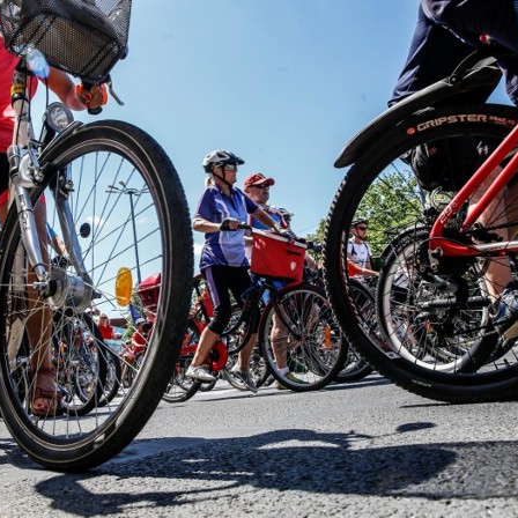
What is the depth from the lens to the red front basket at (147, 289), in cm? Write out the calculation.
Edge pixels: (154, 274), (150, 310)
True size across the view ≈ 11.7 cm
Apparent size = √((154 − 150)² + (310 − 274)²) = 36 px
Focal length ≈ 610 px
Depth = focal length × true size / apparent size = 610 × 11.7 / 36 = 198.2 cm
